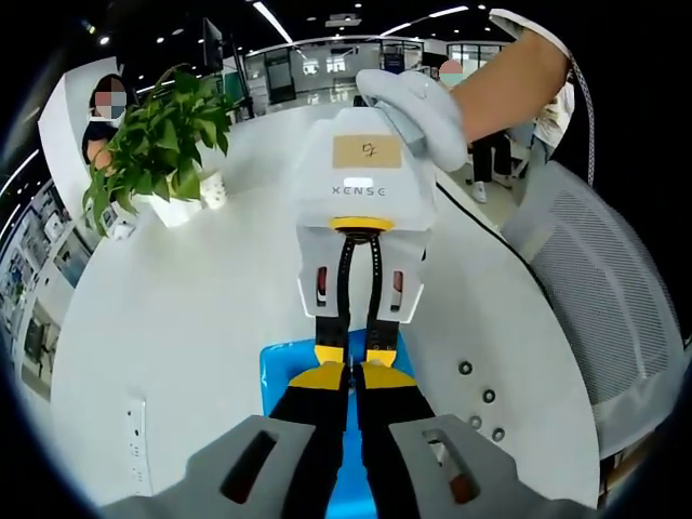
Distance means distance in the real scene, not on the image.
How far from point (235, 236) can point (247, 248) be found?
0.049m

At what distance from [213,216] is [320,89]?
5.411 m

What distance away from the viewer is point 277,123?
941 millimetres

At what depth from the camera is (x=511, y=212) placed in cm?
144.4

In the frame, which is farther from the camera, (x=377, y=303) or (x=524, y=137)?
(x=524, y=137)

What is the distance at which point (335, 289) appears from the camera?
15.0 cm

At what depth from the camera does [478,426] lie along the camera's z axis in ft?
0.495

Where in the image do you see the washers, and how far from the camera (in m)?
(489, 395), 0.170 m

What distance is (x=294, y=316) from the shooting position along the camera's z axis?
10.00 inches

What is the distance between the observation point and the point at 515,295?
0.244 meters

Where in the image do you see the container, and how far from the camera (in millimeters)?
(277, 380), 172 millimeters

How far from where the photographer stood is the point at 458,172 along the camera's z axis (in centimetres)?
188.1

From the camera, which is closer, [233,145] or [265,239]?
[265,239]

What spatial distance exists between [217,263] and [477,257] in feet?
1.295

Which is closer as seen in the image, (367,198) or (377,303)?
(367,198)

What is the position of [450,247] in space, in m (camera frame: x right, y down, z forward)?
(0.144, -0.020, 0.309)

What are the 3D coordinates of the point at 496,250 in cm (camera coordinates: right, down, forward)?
(22.4, -1.6, 29.9)

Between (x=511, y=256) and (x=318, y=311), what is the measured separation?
304mm

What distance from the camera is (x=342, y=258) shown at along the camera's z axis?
14.9cm
